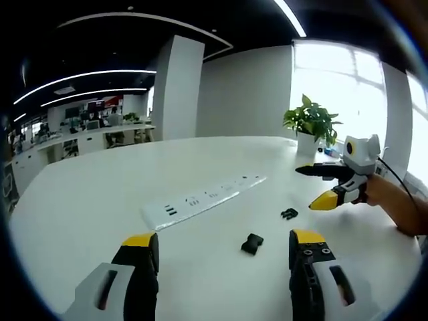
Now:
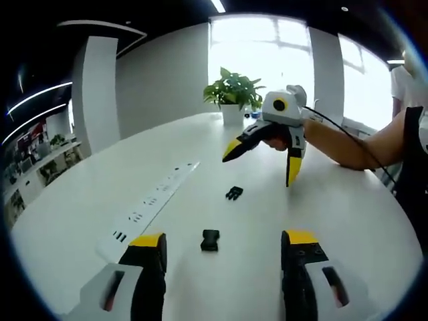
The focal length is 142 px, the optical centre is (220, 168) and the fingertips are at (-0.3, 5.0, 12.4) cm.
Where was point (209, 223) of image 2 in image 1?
[257, 229]
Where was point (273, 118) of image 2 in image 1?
[347, 162]
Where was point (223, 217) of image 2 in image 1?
[272, 229]
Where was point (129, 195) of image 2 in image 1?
[193, 182]
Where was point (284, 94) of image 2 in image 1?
[357, 139]
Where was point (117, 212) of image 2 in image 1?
[176, 191]
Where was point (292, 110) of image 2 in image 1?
[358, 155]
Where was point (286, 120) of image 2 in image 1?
[354, 165]
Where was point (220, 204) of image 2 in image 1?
[273, 218]
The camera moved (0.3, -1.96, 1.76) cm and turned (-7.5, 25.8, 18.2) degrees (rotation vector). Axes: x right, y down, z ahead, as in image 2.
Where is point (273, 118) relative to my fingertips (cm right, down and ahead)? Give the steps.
In image 1: (347, 162)
Lens distortion: too large to triangulate
Depth ≈ 25.5 cm
Right of the camera ≈ 10.4 cm
Down from the camera ≈ -9.8 cm
From the fingertips = (right, down, depth) − fingertips = (10.4, -9.8, 25.5) − (-0.3, 5.0, 12.4) = (10.7, -14.8, 13.1) cm
If I closed now, would that point be between the fingertips? no
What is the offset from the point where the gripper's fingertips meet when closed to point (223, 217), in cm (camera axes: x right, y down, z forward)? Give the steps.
In image 1: (272, 229)
Lens distortion: too large to triangulate
Depth ≈ 19.2 cm
Right of the camera ≈ 0.5 cm
Down from the camera ≈ 7.0 cm
From the fingertips = (right, down, depth) − fingertips = (0.5, 7.0, 19.2) − (-0.3, 5.0, 12.4) = (0.8, 2.0, 6.8) cm
If I closed now, would that point be between the fingertips? no
